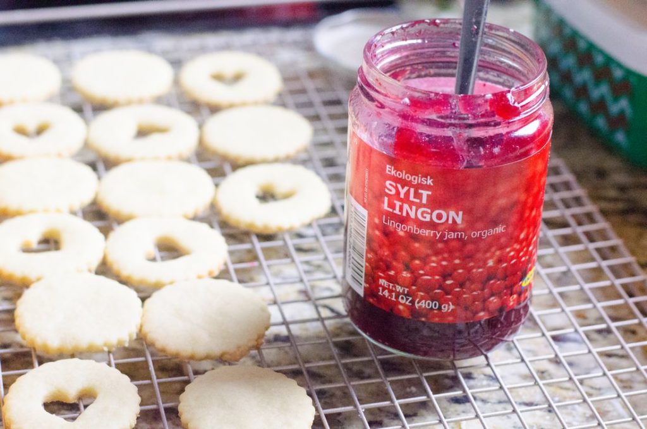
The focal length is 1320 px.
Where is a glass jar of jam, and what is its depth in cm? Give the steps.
Pixel: (445, 190)
Edge pixels: (431, 356), (457, 22)
Size in pixels = √((457 - 431)² + (356 - 22)²) = 335 px
True size ≈ 11.9 cm
Distance from the camera = focal length · true size / size in pixels = 1320 · 11.9 / 335 = 46.9 cm
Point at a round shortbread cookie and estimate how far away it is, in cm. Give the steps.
Pixel: (205, 320)
Edge pixels: (142, 319), (269, 320)
Size in pixels = √((269 - 142)² + (320 - 319)²) = 127 px
True size ≈ 4.9 cm
Distance from the camera = focal length · true size / size in pixels = 1320 · 4.9 / 127 = 50.9 cm
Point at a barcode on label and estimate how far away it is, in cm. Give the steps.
Pixel: (356, 244)
Edge pixels: (353, 198), (357, 292)
Size in pixels = √((357 - 353)² + (292 - 198)²) = 94 px
True size ≈ 3.5 cm
Distance from the camera = focal length · true size / size in pixels = 1320 · 3.5 / 94 = 49.1 cm
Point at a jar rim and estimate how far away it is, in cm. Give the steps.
Pixel: (457, 24)
Edge pixels: (364, 52), (546, 71)
Size in pixels = √((546 - 364)² + (71 - 52)²) = 183 px
True size ≈ 6.5 cm
Distance from the camera = focal length · true size / size in pixels = 1320 · 6.5 / 183 = 46.9 cm
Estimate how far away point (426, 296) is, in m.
0.474
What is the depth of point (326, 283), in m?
0.549
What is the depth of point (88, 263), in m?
0.539
